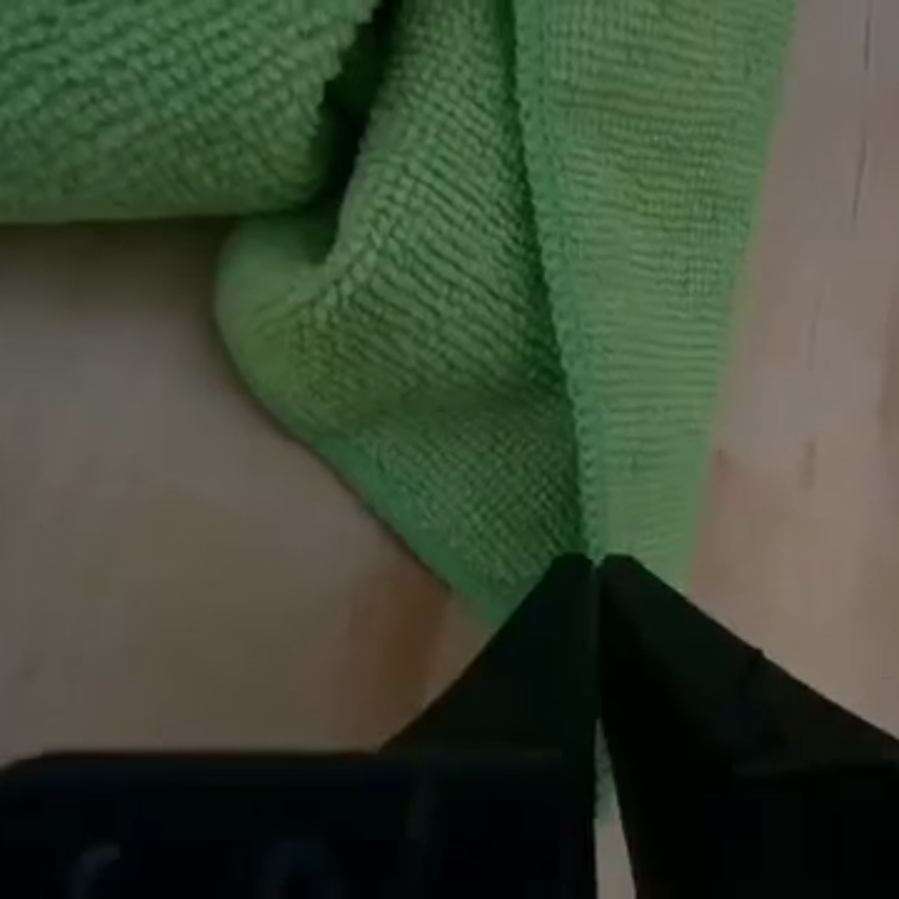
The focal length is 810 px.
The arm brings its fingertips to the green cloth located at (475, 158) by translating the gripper 0.6 inches to the left, 2.2 inches up and 0.2 inches forward.
